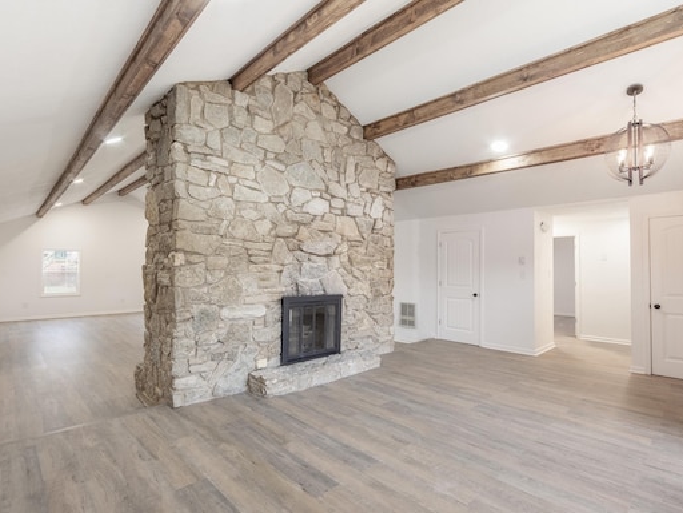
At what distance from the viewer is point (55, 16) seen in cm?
202

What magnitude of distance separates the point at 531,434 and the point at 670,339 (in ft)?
10.0

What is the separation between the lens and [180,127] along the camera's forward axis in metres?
3.67

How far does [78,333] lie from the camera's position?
8091 mm

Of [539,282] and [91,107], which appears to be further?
[539,282]

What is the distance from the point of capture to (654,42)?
2.85m

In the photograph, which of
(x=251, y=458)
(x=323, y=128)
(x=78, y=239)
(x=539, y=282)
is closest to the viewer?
(x=251, y=458)

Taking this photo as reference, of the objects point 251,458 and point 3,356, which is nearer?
point 251,458

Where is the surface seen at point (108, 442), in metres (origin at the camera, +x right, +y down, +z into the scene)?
(-1.73, 1.39, 2.91)

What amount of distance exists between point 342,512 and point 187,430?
162cm

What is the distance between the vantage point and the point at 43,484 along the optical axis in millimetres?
2381

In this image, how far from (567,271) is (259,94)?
9031mm

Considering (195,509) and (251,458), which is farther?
(251,458)

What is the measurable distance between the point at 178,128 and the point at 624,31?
12.7 feet

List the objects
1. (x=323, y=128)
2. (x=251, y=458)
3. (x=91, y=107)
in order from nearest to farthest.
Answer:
1. (x=251, y=458)
2. (x=91, y=107)
3. (x=323, y=128)

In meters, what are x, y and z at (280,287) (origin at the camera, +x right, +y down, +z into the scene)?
(-0.68, 0.36, 4.39)

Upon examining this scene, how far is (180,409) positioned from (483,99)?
424 centimetres

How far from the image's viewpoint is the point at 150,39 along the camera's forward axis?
244 cm

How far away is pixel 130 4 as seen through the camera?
7.07ft

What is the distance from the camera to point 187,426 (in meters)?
3.20

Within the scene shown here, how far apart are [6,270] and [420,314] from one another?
33.2 feet

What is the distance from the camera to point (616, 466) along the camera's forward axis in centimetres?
255

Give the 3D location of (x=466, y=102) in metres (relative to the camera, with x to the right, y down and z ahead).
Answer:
(1.35, -1.66, 4.11)
